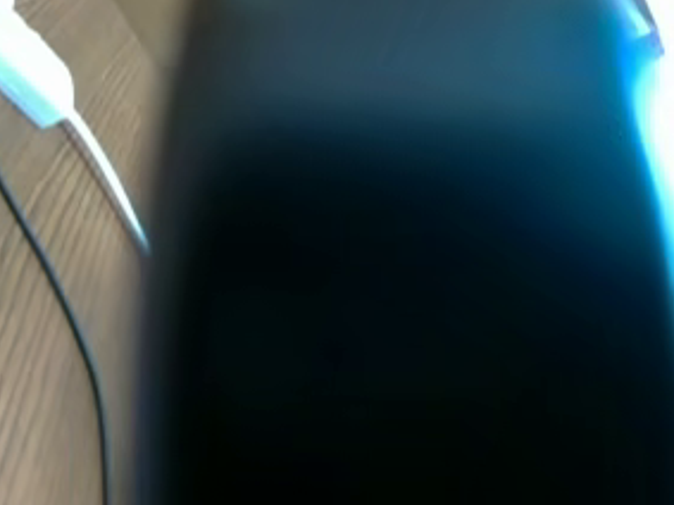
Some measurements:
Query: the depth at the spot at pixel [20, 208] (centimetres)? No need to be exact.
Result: 50cm
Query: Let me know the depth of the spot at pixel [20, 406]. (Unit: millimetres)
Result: 427mm
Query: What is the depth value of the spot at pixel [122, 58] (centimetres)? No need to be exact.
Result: 79cm
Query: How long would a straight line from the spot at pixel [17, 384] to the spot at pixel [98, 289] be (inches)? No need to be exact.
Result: 5in
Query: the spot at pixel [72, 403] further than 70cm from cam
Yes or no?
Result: no
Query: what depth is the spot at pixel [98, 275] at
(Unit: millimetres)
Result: 565mm
